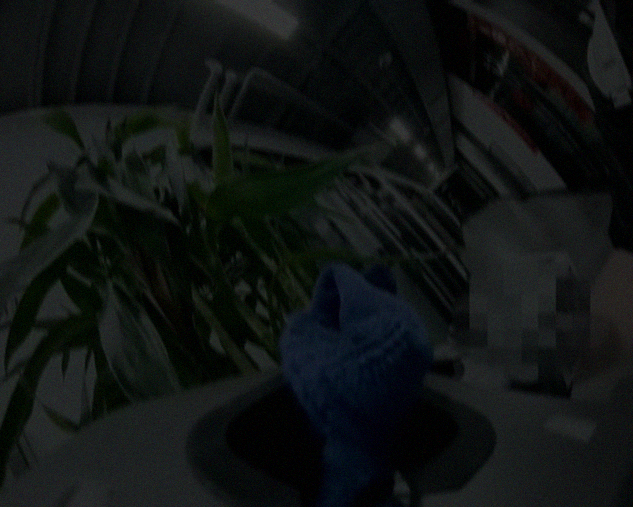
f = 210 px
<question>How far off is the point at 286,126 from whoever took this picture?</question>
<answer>Estimated at 2.43 metres.</answer>
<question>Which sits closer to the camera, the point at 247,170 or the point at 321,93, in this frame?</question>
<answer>It looks like the point at 247,170 is nearer.</answer>
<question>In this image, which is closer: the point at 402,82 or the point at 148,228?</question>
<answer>Should be the point at 148,228.</answer>
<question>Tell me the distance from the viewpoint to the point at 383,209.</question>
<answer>Depth: 2.82 metres.</answer>
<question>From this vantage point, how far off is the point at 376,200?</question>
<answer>2.91 metres from the camera.</answer>
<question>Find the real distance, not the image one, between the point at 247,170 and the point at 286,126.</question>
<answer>I'd say 2.45 metres.</answer>
